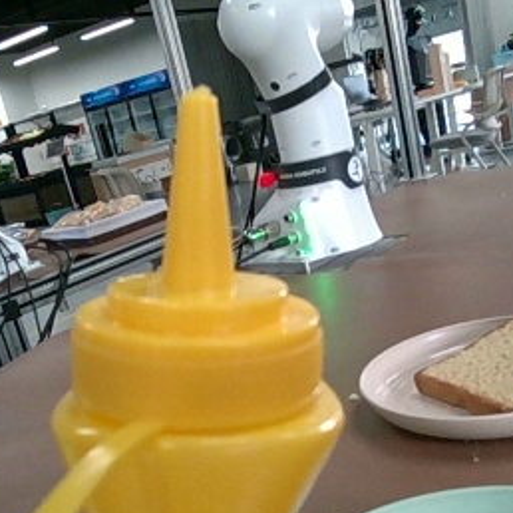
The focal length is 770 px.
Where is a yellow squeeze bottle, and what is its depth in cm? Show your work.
Position in the image: (197, 346)
Edge pixels: (102, 483), (341, 415)
Span in pixels = √((341 − 102)² + (483 − 415)²) = 248 px
Actual span ≈ 3.6 cm
Distance from the camera = focal length × actual span ÷ span in pixels = 770 × 3.6 ÷ 248 = 11.2 cm
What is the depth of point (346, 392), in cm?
63.8
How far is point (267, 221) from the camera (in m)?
1.154
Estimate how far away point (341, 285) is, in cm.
97.9
